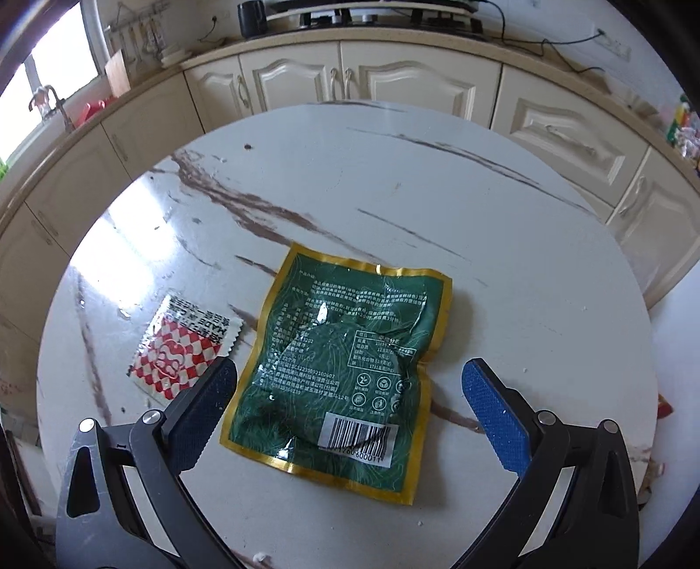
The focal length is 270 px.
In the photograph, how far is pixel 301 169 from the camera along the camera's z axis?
215 millimetres

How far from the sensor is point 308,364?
0.12 metres

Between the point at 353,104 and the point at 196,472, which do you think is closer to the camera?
the point at 196,472

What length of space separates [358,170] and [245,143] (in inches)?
5.72

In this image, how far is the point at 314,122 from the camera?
0.883 feet

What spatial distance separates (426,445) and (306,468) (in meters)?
0.05

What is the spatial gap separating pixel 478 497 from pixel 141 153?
1380 mm

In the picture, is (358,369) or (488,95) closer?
(358,369)

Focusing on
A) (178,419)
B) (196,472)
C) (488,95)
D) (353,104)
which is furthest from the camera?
(488,95)

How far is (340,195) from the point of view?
191 mm

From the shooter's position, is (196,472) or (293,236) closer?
(196,472)

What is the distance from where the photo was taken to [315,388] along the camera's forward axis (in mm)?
111

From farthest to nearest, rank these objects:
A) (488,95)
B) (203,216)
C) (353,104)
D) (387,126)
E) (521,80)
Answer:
1. (488,95)
2. (521,80)
3. (353,104)
4. (387,126)
5. (203,216)

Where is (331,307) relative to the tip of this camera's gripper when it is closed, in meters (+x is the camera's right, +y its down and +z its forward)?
(-0.008, -0.024, 0.006)

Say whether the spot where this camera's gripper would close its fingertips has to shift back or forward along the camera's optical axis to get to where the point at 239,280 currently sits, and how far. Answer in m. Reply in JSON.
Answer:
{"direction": "forward", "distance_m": 0.027}

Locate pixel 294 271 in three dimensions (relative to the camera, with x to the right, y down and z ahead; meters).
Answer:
(-0.029, -0.006, 0.148)

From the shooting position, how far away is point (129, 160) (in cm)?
78.9

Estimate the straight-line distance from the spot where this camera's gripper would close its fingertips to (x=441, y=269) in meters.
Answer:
0.07

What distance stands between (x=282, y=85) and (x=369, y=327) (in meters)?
0.89

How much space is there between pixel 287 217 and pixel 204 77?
1135 millimetres

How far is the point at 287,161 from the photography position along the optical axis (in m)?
0.22

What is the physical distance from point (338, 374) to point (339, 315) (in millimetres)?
30

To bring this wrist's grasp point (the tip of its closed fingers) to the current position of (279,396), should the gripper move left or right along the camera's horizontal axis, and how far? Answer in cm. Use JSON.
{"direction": "left", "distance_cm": 3.1}

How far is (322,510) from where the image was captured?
8.7 centimetres

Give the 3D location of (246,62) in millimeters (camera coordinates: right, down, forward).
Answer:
(-341, -750, 649)

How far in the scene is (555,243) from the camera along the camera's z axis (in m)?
0.16

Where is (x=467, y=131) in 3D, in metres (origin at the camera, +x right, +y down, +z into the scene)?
(0.137, -0.170, 0.248)
